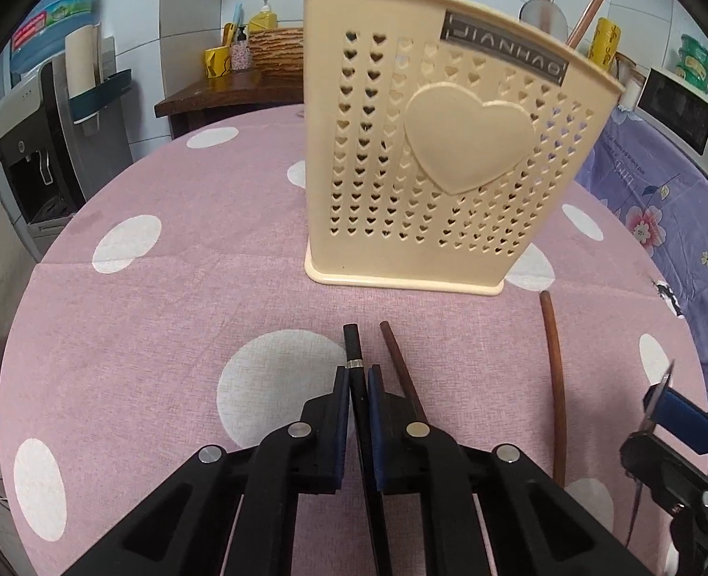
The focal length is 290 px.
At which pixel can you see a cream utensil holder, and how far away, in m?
[444,171], 0.112 m

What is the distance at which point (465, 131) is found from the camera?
9.5 cm

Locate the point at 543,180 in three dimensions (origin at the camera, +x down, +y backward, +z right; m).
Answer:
(-0.052, -0.110, 0.089)

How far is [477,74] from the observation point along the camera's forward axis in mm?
76

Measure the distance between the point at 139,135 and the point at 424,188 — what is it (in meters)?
0.895

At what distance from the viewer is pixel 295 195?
8.94 inches

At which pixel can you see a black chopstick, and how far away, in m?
(354, 349), 0.129 m

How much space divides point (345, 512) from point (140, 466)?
0.100m

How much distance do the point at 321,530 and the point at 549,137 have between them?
19.1cm

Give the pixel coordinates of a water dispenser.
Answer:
(36, 138)

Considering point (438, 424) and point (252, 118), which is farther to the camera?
point (252, 118)

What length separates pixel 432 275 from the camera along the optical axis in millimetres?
169

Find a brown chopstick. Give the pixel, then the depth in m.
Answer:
(399, 361), 0.140 m

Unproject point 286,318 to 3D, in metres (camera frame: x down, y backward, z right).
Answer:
(0.016, -0.154, -0.036)

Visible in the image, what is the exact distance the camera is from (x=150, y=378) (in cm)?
12.0

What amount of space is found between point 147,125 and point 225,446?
2.879 feet

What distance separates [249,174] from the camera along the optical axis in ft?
0.809

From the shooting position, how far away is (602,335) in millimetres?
167

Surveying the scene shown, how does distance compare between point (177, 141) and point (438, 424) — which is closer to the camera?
point (438, 424)

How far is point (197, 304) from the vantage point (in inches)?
6.02

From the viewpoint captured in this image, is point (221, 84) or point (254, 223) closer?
point (254, 223)
